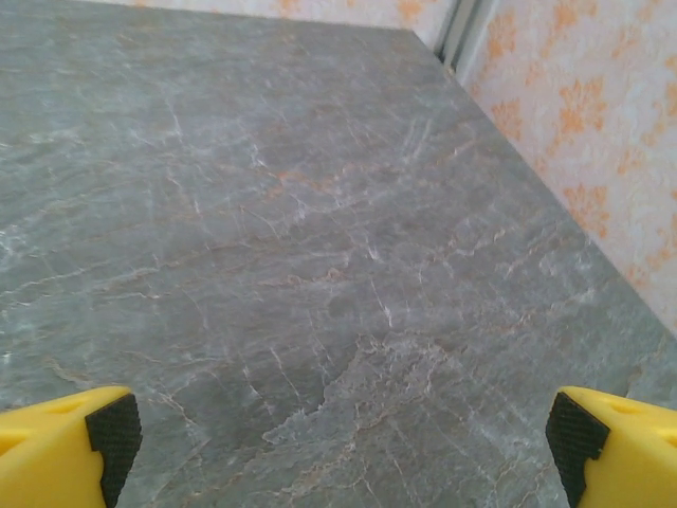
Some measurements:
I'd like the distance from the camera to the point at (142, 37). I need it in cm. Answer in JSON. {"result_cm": 35.9}
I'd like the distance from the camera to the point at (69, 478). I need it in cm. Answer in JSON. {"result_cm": 7.1}
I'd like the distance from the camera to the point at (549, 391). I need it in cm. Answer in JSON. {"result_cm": 20.6}
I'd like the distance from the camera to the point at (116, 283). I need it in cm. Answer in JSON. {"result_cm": 19.9}
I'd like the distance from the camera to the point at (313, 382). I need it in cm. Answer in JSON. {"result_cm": 18.6}
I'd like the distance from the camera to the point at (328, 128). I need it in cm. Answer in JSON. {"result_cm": 32.0}
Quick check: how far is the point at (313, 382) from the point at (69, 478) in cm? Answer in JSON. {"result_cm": 12.1}
